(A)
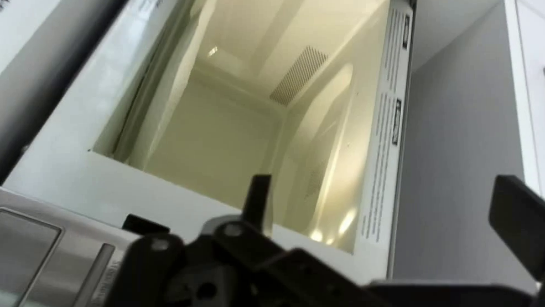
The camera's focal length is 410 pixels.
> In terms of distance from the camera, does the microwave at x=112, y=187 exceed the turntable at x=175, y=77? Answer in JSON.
{"result": false}
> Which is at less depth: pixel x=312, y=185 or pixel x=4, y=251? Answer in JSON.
{"result": "pixel x=4, y=251"}
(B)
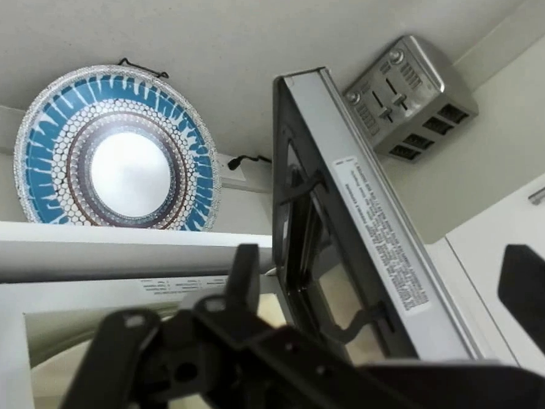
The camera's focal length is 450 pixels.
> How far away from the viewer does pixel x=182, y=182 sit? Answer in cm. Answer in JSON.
{"result_cm": 98.6}
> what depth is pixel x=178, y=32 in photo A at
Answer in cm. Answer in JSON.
{"result_cm": 33.0}
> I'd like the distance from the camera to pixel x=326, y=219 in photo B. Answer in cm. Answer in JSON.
{"result_cm": 28.4}
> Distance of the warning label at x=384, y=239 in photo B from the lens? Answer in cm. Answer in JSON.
{"result_cm": 24.7}
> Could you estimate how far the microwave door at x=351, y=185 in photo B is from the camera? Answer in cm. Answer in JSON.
{"result_cm": 26.4}
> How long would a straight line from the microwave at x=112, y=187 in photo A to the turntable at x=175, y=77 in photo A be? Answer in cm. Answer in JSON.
{"result_cm": 10.2}
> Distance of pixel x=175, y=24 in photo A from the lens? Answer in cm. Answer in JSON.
{"result_cm": 32.9}
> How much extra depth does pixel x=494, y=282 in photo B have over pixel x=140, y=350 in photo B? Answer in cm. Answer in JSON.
{"result_cm": 77.6}
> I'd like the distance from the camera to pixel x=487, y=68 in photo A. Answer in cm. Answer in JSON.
{"result_cm": 47.2}
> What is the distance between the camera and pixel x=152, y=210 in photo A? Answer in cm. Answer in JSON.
{"result_cm": 26.2}
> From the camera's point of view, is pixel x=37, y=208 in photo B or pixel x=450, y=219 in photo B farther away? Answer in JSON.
{"result": "pixel x=450, y=219 in photo B"}
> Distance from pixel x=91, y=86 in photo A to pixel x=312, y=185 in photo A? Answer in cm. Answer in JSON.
{"result_cm": 30.1}
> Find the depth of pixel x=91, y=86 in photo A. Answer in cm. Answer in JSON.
{"result_cm": 27.8}
